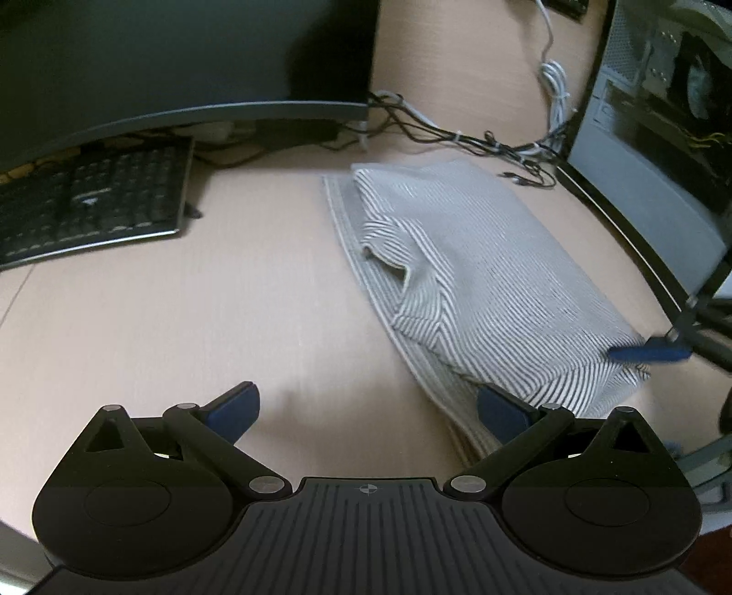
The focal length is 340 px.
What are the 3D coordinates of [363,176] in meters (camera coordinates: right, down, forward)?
(-0.002, -0.118, 0.299)

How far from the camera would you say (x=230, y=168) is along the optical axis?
381 mm

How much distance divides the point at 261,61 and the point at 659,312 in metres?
0.501

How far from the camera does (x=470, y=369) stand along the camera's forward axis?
207mm

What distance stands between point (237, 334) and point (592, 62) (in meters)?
0.680

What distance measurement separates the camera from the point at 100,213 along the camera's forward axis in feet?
0.861

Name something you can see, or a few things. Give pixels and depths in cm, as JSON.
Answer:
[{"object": "keyboard", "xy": [87, 205], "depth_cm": 26.3}, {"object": "folded striped garment", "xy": [481, 269], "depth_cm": 25.4}, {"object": "counter", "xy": [183, 320], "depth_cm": 23.1}]

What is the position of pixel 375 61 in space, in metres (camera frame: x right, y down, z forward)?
(0.015, -0.357, 0.410)

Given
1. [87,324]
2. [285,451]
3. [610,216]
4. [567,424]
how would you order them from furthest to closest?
[610,216], [87,324], [285,451], [567,424]

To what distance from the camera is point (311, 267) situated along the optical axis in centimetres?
27.8

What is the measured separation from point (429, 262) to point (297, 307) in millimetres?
102

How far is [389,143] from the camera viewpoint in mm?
472

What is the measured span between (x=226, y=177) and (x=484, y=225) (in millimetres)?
295

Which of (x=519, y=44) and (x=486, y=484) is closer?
(x=486, y=484)

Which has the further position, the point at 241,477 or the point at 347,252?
the point at 347,252

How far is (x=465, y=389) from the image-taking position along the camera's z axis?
20.6 cm

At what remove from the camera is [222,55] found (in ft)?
0.758

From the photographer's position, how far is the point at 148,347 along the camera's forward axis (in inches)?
8.33
